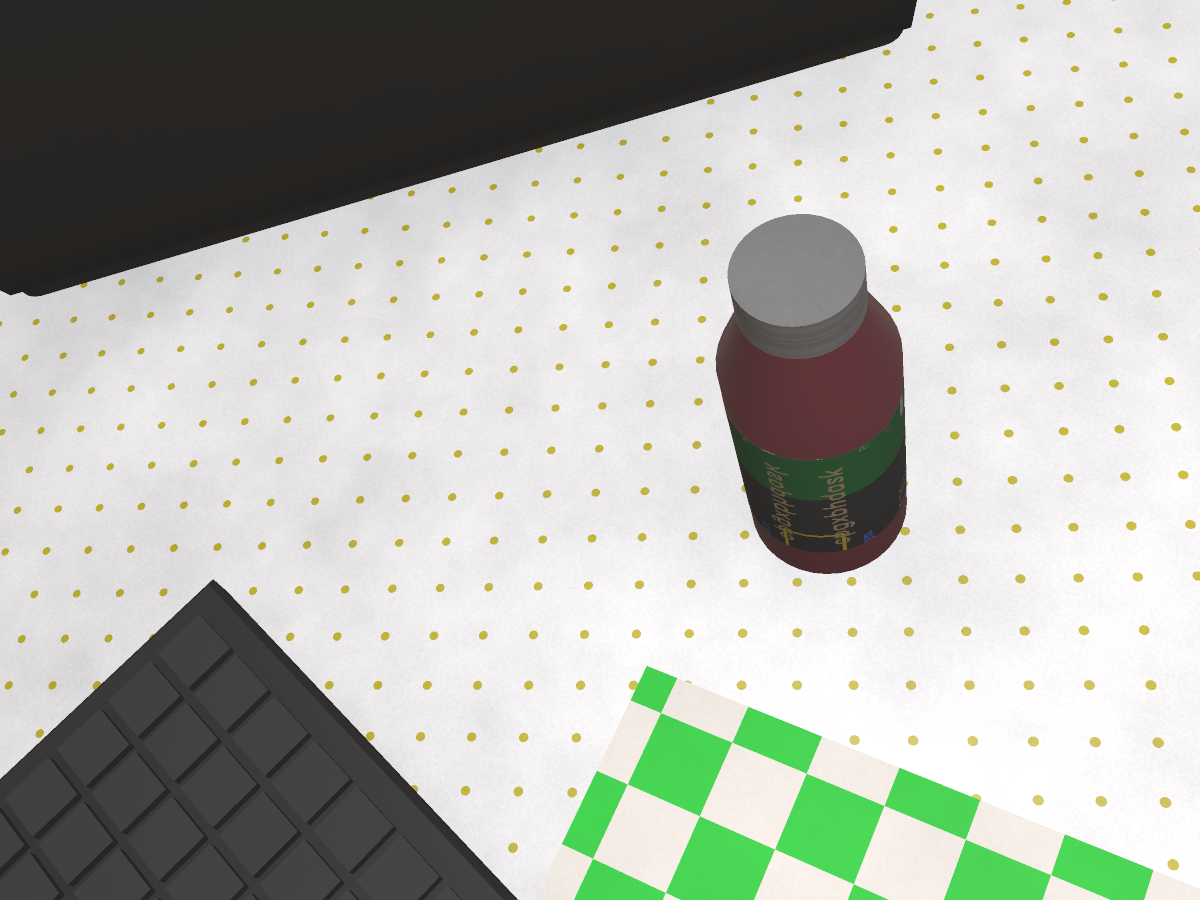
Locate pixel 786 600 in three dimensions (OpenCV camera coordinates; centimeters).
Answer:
(5.3, 4.2, 38.9)

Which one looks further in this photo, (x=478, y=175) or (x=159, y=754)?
(x=478, y=175)

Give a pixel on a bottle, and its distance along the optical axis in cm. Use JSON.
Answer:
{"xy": [814, 395], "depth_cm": 31.3}

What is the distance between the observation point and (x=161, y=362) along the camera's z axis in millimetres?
477

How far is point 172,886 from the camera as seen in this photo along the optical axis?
1.206 feet

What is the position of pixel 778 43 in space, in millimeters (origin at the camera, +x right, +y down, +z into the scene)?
(59, -134, 456)

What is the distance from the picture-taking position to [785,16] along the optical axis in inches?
17.25

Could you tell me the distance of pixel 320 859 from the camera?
1.190 ft

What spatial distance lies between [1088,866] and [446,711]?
0.17m

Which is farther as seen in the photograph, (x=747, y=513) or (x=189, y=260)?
(x=189, y=260)

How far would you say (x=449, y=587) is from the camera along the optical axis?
0.41m

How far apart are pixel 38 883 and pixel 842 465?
0.24m

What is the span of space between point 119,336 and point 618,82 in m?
0.20

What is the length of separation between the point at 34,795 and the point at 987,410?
0.29 metres

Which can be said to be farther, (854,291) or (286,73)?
(286,73)

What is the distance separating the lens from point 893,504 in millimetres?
371

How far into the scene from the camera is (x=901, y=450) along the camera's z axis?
0.35 m

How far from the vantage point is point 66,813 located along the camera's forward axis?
387 mm
